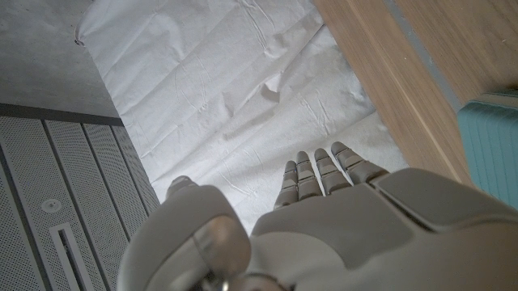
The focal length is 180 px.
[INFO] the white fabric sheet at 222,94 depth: 68.5 cm
